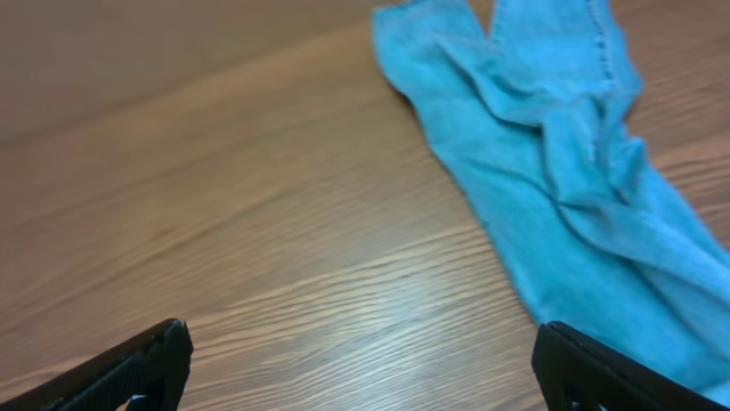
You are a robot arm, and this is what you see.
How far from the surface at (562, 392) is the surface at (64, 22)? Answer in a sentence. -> The actual distance between the surface at (64, 22) and the surface at (562, 392) is close to 62.5cm.
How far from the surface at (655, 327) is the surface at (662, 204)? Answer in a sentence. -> The actual distance between the surface at (662, 204) and the surface at (655, 327) is close to 11.3cm.
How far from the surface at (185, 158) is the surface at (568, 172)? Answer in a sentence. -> The actual distance between the surface at (568, 172) and the surface at (185, 158) is close to 47.2cm.
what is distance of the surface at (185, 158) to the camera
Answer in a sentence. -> The camera is separated from the surface at (185, 158) by 50.6cm.
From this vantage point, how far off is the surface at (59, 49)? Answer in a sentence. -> The z-distance from the camera to the surface at (59, 49) is 48.6cm.
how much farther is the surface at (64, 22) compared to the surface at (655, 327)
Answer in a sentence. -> The distance from the camera to the surface at (64, 22) exceeds that to the surface at (655, 327) by 14.1cm.
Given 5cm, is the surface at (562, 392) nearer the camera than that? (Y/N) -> N
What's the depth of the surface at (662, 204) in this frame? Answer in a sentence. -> The camera sees the surface at (662, 204) at a depth of 34.5cm.
